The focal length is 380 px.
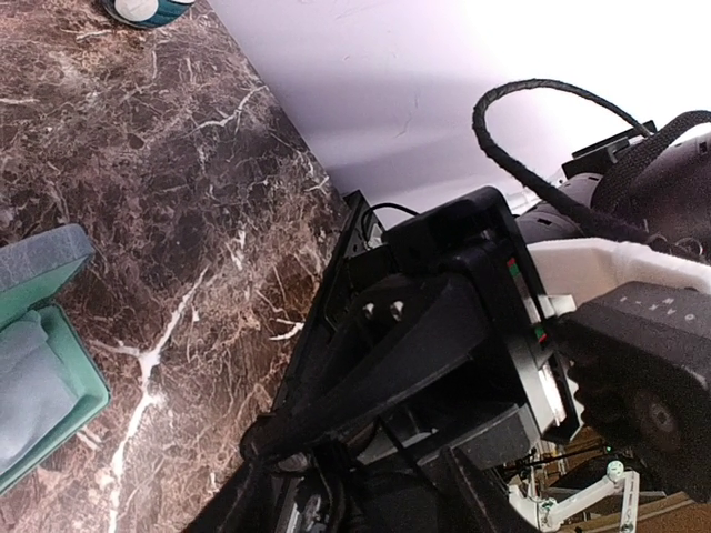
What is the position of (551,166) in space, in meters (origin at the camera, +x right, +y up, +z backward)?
(0.355, 0.176, -0.578)

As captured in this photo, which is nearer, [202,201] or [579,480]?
[202,201]

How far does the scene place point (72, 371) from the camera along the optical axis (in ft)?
0.561

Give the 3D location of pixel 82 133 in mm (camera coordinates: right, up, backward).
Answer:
(-198, 101, -227)

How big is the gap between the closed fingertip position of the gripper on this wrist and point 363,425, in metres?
0.013

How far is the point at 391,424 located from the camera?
0.105m

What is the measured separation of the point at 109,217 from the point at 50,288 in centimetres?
9.9

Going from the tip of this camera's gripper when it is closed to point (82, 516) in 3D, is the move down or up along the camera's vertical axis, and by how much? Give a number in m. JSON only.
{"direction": "down", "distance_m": 0.083}

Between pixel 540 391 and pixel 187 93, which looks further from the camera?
pixel 187 93

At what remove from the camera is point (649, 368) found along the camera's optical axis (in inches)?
2.14

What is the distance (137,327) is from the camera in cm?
22.8

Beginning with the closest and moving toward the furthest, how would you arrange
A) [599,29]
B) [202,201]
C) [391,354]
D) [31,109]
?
1. [391,354]
2. [31,109]
3. [202,201]
4. [599,29]

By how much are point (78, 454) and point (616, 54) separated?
77.7cm

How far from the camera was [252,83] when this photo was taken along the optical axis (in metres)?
0.473

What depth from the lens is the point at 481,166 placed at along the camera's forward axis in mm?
601

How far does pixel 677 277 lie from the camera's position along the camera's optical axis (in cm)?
6.1

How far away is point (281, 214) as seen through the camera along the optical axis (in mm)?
428

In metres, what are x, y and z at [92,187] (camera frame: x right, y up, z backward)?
(-0.180, 0.058, -0.226)

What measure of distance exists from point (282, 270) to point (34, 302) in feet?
0.848

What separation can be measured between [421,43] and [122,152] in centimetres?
44.9

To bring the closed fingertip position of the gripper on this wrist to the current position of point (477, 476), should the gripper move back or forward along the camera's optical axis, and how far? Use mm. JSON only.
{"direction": "back", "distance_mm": 19}

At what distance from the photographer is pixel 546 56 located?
466 mm

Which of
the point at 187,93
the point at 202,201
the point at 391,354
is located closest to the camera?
the point at 391,354

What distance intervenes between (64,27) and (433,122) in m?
0.519

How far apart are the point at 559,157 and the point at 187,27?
60.2 cm

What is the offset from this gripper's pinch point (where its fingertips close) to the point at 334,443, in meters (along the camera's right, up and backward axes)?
(-0.006, 0.003, -0.010)

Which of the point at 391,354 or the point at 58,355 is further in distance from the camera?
the point at 58,355
